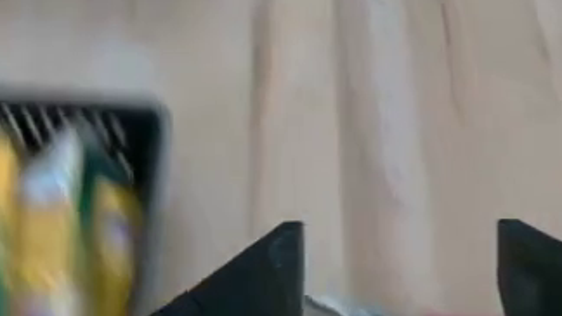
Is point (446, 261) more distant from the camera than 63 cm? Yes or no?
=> no
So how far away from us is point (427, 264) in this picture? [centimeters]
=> I'd estimate 27.7 cm.
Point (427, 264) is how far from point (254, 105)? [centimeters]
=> That's roughly 12.5 cm.
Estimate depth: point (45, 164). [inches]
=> Estimated at 9.3 in.
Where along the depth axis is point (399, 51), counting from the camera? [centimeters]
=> Depth: 33.9 cm.
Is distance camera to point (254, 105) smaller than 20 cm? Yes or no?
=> no
